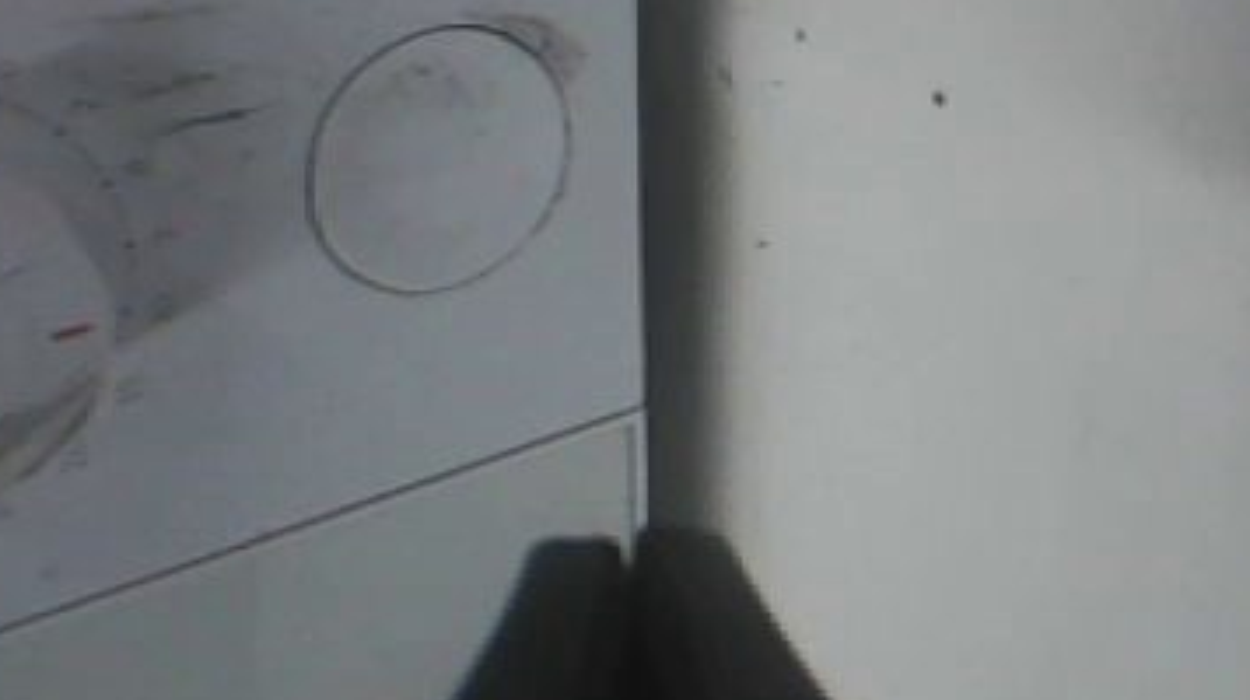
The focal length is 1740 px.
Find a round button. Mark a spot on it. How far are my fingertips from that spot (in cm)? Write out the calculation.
Where the fingertips would meet: at (623, 660), depth ≈ 12.0 cm
Round button: at (435, 159), depth ≈ 21.3 cm
Forward = object depth − fingertip depth = 21.3 − 12.0 = 9.3 cm
Right of the fingertips ≈ -2.3 cm
Down from the fingertips ≈ -3.7 cm
Distance = √(forward² + right² + down²) = √(9.3² + (-2.3)² + (-3.7)²) = 10.3 cm
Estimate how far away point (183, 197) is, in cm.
19.9
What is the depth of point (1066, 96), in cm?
17.7
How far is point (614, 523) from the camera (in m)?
0.249
